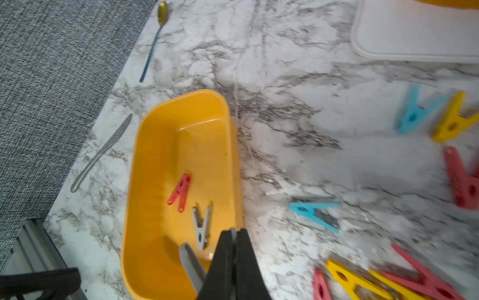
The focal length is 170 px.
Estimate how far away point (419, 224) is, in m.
0.170
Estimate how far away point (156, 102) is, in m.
0.373
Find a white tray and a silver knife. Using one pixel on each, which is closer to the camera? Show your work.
White tray: at (400, 29), depth ≈ 22.2 cm
Silver knife: at (122, 128), depth ≈ 39.4 cm
Compare the depths: 22.2 < 39.4
Closer to the camera: white tray
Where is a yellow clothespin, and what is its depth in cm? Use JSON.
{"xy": [348, 279], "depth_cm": 17.1}
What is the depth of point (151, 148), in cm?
28.3
